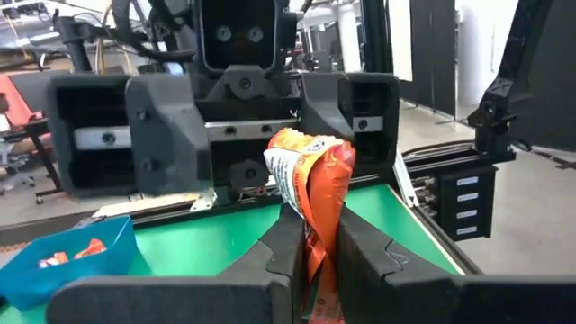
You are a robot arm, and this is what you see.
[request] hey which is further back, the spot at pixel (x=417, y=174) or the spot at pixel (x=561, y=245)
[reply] The spot at pixel (x=561, y=245) is the farther one.
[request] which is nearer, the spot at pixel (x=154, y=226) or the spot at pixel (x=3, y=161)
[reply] Pretty sure it's the spot at pixel (x=154, y=226).
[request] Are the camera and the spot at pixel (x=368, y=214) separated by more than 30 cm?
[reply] Yes.
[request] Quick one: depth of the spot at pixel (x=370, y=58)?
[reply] Close to 55.0 cm.
